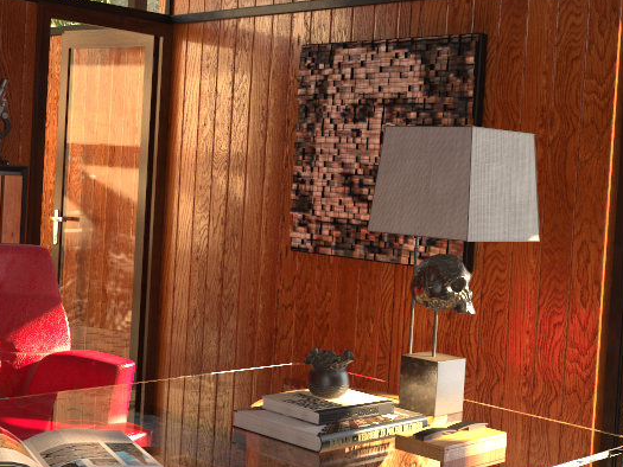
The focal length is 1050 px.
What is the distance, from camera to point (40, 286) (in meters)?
3.33

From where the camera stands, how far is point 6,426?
91.6 inches

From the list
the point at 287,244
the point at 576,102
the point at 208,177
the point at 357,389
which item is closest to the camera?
the point at 357,389

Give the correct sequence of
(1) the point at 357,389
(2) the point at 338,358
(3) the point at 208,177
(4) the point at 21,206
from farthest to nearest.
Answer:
(3) the point at 208,177 > (4) the point at 21,206 > (1) the point at 357,389 > (2) the point at 338,358

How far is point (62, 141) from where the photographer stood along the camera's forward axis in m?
5.47

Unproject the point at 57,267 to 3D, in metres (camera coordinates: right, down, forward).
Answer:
(-1.33, 0.18, 5.51)

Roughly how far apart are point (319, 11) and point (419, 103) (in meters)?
0.74

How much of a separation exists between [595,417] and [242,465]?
5.88ft

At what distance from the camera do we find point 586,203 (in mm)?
3550

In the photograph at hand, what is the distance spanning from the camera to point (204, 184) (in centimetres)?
493

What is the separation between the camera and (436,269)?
106 inches

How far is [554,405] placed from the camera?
3636mm

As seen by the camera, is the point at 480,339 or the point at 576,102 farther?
the point at 480,339

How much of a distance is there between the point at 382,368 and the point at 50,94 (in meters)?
2.77

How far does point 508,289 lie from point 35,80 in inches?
88.8

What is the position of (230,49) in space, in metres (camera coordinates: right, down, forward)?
(-0.37, -0.85, 4.81)

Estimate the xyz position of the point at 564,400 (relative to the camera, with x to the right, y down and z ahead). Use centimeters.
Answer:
(86, 57, 361)

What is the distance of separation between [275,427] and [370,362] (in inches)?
74.5

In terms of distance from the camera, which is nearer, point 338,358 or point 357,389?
point 338,358

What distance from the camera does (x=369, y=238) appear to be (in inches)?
162

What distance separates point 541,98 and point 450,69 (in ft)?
1.25

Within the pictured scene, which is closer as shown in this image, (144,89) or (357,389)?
(357,389)

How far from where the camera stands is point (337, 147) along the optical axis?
427 centimetres
